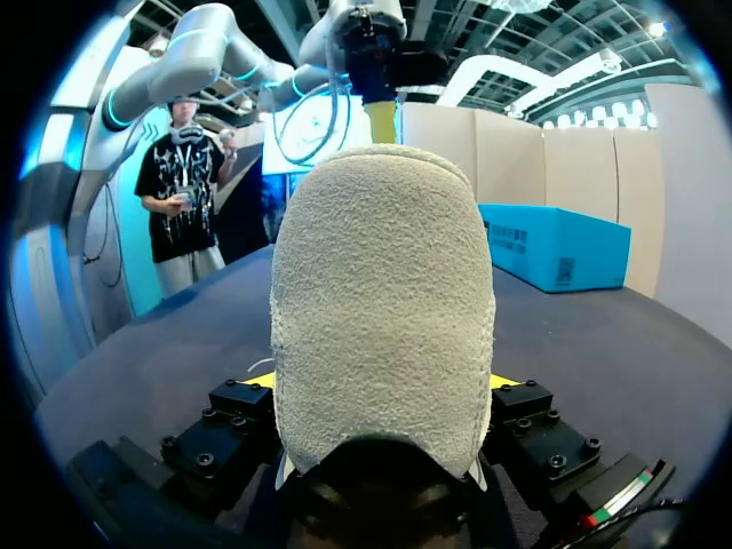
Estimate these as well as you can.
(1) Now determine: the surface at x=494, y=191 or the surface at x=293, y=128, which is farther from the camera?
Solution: surface at x=494, y=191
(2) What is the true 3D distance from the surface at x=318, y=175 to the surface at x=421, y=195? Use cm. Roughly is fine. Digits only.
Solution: 3
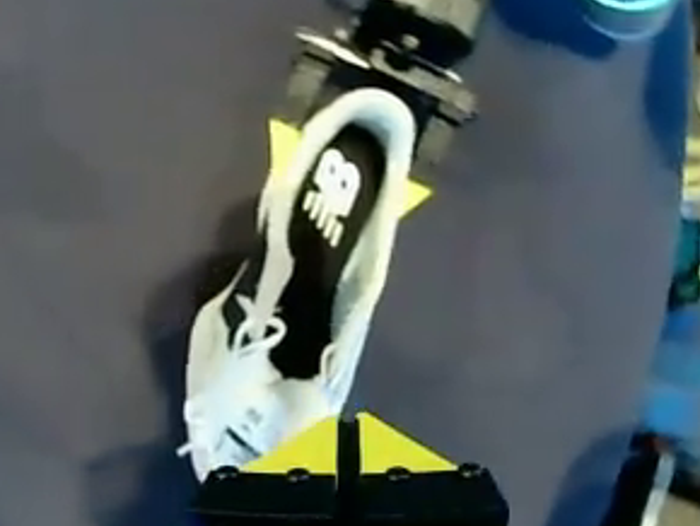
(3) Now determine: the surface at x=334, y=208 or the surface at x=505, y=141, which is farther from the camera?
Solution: surface at x=505, y=141
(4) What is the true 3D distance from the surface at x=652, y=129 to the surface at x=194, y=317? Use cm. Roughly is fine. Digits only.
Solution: 47
